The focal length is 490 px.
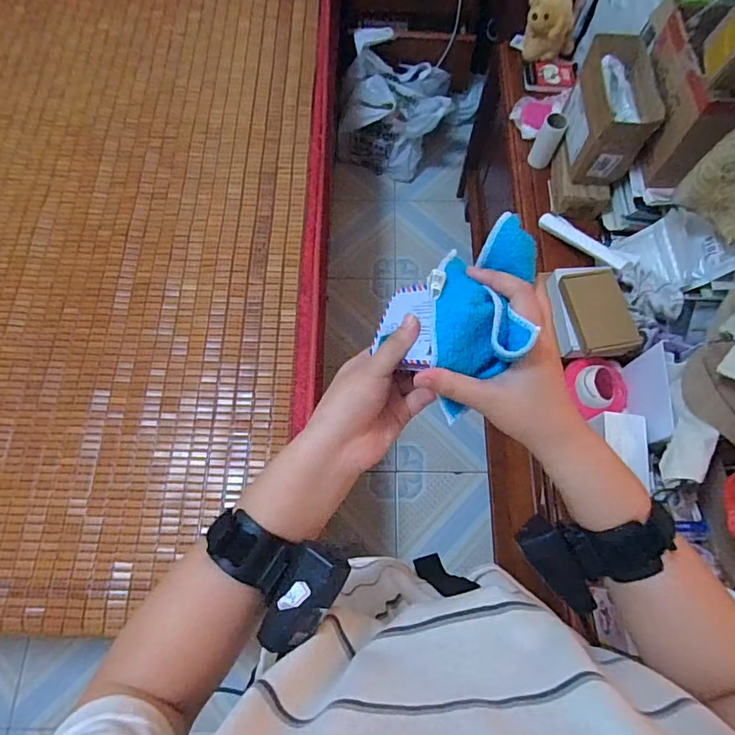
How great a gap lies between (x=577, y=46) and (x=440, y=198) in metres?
0.675

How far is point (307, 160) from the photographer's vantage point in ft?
3.641

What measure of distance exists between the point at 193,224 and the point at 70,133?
0.423 m

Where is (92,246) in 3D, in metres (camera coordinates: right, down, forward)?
(-0.576, -0.253, 1.030)

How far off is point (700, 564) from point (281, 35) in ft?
4.673

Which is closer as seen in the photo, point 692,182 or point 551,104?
point 692,182

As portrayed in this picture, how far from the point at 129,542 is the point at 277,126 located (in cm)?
93.5

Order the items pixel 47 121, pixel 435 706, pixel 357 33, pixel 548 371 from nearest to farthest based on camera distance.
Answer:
pixel 435 706 → pixel 548 371 → pixel 47 121 → pixel 357 33

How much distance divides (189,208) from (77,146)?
1.109ft

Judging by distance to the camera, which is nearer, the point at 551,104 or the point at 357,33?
the point at 551,104

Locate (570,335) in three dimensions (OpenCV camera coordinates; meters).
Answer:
(0.332, -0.053, 0.805)

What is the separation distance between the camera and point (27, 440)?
34.65 inches

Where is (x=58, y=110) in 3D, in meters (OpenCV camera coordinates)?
(-0.739, -0.615, 1.179)

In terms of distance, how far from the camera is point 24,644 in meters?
1.198

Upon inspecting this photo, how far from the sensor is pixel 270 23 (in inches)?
50.27

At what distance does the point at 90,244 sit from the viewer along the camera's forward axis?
103.3cm

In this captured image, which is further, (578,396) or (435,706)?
(578,396)

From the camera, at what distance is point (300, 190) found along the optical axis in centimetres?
108.0

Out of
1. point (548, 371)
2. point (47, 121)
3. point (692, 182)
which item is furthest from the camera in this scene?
point (47, 121)

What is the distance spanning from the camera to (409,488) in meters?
1.359

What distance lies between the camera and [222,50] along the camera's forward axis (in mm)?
1239

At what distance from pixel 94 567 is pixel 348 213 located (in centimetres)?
137.2

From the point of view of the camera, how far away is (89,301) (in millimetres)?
984
